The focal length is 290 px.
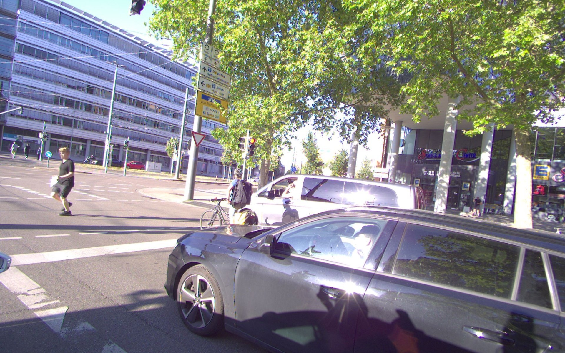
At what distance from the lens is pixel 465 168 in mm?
30774

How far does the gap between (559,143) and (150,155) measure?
71392 mm

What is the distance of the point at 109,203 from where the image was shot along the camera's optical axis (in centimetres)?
1068

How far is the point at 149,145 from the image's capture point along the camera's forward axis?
2516 inches

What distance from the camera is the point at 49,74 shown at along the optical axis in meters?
48.8

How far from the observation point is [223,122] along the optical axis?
51.6 feet

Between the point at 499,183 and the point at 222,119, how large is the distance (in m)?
34.2

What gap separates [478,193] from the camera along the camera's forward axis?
27453 mm

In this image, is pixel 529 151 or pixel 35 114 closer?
pixel 529 151

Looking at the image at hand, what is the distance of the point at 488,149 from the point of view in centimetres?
2713

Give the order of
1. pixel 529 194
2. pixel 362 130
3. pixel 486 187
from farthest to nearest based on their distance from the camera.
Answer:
pixel 486 187, pixel 362 130, pixel 529 194

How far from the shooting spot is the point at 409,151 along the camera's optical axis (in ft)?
131

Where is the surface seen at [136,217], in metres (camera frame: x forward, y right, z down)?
(8.66, -4.38, 0.94)

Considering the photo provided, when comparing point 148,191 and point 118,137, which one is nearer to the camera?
point 148,191

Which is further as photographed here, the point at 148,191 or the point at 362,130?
the point at 362,130

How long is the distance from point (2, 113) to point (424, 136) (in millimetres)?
63327

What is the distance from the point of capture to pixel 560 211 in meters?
30.1

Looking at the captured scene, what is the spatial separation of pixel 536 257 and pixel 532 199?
490 inches

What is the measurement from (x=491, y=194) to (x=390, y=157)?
12276 millimetres

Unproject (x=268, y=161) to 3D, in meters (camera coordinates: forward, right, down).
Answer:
(17.82, -0.92, -1.33)

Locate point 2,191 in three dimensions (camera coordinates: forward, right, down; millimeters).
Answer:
(10013, -9701, 242)

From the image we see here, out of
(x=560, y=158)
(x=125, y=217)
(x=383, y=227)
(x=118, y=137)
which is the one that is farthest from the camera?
(x=118, y=137)

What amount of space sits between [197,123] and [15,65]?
3530 cm
